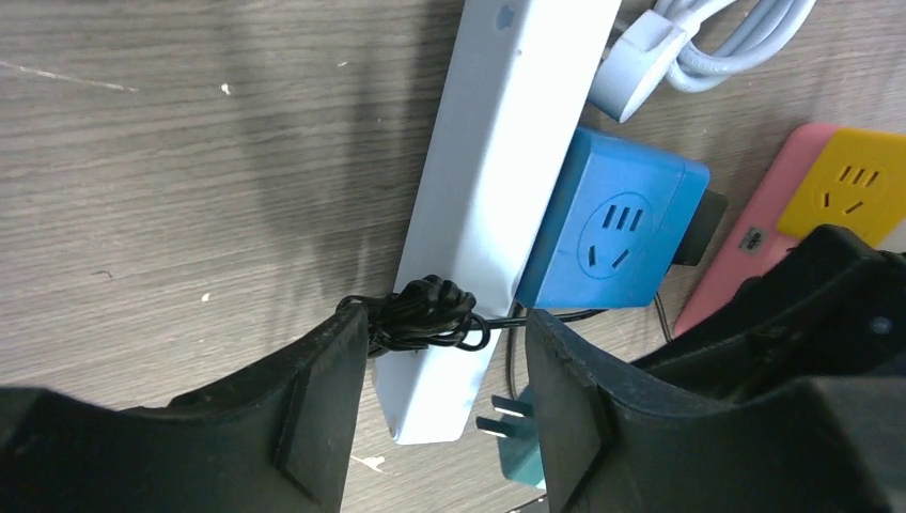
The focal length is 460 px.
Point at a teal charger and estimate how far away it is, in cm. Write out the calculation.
Pixel: (630, 187)
Endpoints: (586, 308), (645, 146)
Size in the image = √((645 - 586)² + (308 - 146)²) = 172 px
True size ≈ 5.6 cm
Depth = focal length × true size / size in the image = 460 × 5.6 / 172 = 15.0 cm
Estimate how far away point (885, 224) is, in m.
0.205
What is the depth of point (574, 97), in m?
0.129
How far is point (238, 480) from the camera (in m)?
0.061
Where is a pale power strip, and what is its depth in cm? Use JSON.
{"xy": [530, 42], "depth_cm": 11.9}
